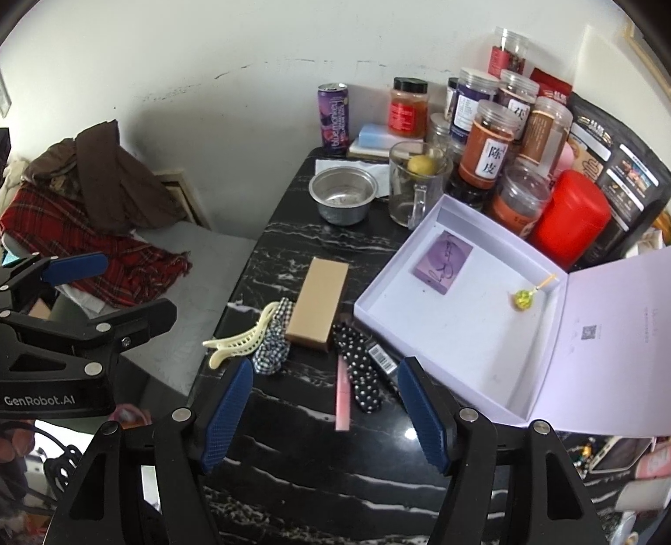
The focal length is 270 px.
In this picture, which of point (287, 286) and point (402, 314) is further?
point (287, 286)

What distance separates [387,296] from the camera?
1.068 ft

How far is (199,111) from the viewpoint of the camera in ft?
1.691

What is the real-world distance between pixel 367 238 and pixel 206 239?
23.60 inches

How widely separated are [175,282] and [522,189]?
2.754 feet

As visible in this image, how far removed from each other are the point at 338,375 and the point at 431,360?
9.9 centimetres

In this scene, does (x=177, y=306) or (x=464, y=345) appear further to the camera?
(x=177, y=306)

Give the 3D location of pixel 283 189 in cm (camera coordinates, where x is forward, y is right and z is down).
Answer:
(68.8, -13.8, -22.2)

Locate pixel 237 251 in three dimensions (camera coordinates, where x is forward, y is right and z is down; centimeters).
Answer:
(74.6, -28.3, -6.2)

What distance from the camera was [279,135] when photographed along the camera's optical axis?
550 millimetres

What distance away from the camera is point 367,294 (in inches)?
11.03

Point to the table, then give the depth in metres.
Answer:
[331, 471], 0.220 metres

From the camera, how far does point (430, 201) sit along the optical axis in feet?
1.089

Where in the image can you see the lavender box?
(423, 327)

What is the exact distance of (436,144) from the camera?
1.371 ft

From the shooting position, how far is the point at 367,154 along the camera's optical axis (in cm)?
47.1

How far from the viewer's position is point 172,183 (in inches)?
28.87

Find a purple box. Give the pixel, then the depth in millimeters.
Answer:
[443,261], 333 millimeters

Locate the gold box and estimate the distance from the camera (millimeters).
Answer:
(318,303), 288 millimeters

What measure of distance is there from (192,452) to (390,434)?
9.37 inches

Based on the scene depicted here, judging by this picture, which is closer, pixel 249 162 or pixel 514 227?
pixel 514 227
